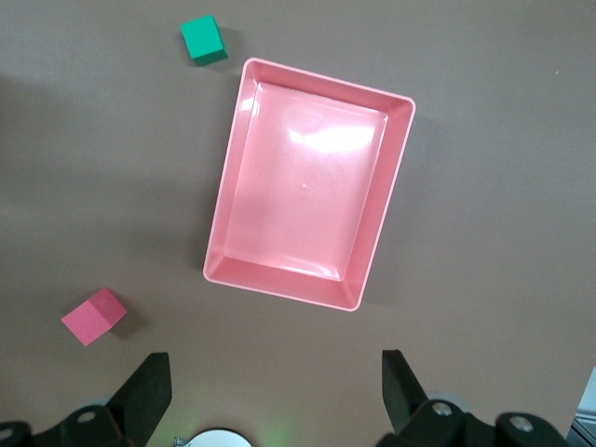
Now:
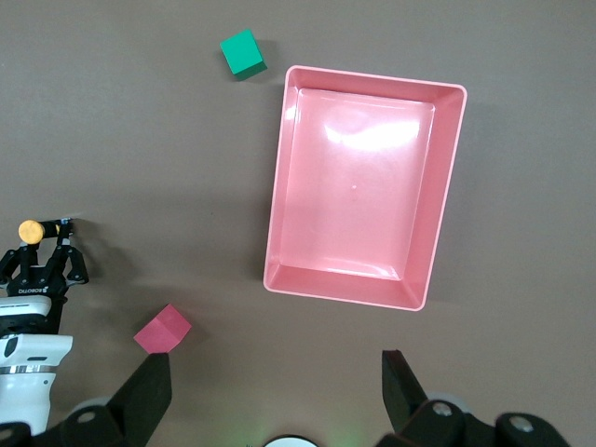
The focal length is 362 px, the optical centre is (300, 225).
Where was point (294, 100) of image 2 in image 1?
[252, 92]
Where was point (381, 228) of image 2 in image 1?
[327, 229]
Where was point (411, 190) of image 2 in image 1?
[358, 194]
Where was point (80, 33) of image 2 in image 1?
out of view
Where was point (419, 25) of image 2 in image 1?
[380, 36]
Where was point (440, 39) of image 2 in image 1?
[399, 52]
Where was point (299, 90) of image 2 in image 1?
[258, 84]
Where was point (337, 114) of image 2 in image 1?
[294, 112]
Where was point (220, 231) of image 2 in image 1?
[165, 217]
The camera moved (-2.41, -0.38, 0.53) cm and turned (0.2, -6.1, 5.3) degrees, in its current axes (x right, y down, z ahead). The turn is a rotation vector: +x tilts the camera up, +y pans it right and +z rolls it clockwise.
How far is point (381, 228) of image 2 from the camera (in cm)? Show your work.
In image 1: (327, 229)
Lens distortion: small
Without the rotation = (327, 229) rotated by (-0.2, 6.1, -5.3) degrees = (366, 226)
Shift in x = 366 − 381 = -15 px
Pixels from centre = 366 − 300 = 66 px
Depth = (focal length × move right − pixels from centre × move ahead) / shift = (362 × (-2.41) − 66 × 0.53) / (-15) = (-872.42 − 34.98) / (-15) = -907.4 / (-15) = 60.5 cm
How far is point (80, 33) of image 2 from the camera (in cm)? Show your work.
In image 1: out of view, so can't triangulate
Estimated depth ≈ 58.0 cm
